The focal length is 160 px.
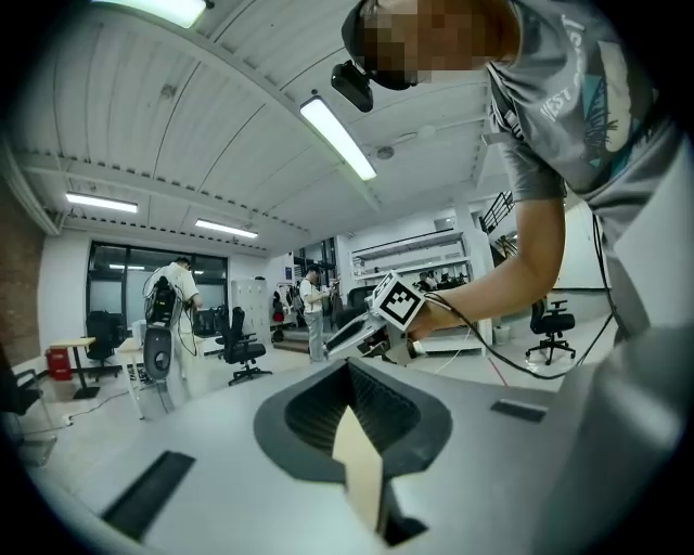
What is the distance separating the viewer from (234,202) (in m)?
2.391

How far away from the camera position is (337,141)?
127.1 cm

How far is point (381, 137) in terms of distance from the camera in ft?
5.130

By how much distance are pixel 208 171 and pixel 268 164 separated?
2.806 ft

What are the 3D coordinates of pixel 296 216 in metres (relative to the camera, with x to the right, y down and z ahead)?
(-1.056, -1.299, 3.266)

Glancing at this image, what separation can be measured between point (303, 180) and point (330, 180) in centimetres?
41.6

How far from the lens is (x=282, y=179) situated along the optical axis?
83.75 inches

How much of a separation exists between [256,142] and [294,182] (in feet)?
2.878

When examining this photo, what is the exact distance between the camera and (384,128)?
1.439m

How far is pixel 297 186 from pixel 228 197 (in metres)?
1.216

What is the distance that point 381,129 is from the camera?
1455mm

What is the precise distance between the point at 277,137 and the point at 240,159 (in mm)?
599

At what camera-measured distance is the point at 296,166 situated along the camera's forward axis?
1.930m

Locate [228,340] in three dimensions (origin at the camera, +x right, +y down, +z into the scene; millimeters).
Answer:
(-1601, 865, 1852)

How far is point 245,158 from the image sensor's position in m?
1.592

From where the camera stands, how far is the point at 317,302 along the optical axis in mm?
2685

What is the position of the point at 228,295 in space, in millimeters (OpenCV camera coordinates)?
(-3314, 509, 3994)
